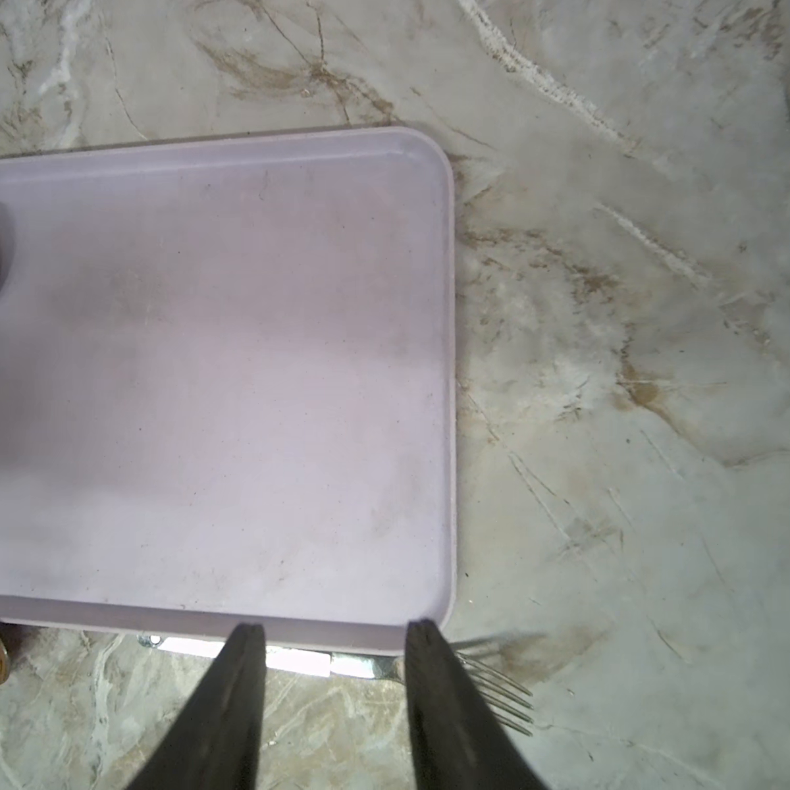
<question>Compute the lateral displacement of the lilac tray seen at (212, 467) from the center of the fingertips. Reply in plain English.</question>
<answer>About 7.6 cm left.</answer>
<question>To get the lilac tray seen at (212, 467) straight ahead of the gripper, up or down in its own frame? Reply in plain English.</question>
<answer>You'd move down.</answer>
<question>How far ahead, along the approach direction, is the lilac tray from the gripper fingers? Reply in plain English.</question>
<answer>I'd say 15.4 cm.</answer>
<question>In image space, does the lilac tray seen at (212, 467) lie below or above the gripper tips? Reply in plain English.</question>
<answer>The lilac tray seen at (212, 467) appears above the gripper tips in the picture.</answer>
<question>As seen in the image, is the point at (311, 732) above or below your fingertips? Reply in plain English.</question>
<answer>The point at (311, 732) appears below the fingertips in the image.</answer>
